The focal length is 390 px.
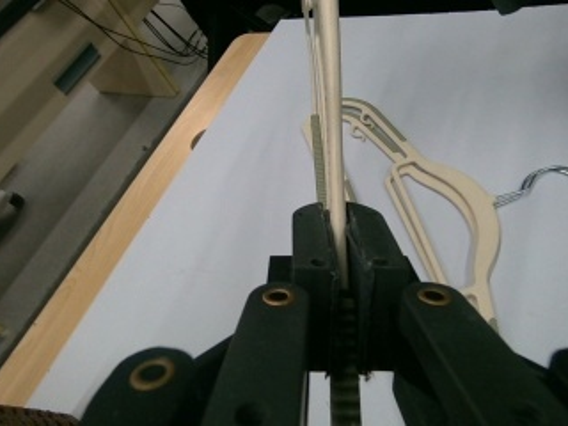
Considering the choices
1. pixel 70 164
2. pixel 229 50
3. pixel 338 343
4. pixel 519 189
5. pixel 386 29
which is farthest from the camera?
pixel 70 164

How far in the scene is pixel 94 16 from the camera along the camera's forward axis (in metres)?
1.42

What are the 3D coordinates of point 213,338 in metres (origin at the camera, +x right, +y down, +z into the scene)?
(-0.067, 0.121, 0.373)

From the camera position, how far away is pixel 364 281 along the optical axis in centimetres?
8.1

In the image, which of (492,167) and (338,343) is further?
(492,167)

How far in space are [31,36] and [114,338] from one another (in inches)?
50.09

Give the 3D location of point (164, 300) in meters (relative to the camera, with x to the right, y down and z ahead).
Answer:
(-0.128, 0.094, 0.417)

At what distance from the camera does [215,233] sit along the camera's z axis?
0.44 metres

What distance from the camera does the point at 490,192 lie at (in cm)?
35.0

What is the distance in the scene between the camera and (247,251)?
413 millimetres

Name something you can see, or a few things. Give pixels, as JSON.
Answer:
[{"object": "beige hanger", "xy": [327, 107]}]

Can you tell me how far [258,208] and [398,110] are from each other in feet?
0.65

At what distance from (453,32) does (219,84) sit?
1.169 ft

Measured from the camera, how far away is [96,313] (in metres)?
0.44

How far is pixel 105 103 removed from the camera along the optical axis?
1936 millimetres

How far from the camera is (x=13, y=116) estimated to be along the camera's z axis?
1.26 m

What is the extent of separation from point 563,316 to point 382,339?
0.902 feet

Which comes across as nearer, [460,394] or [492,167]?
[460,394]
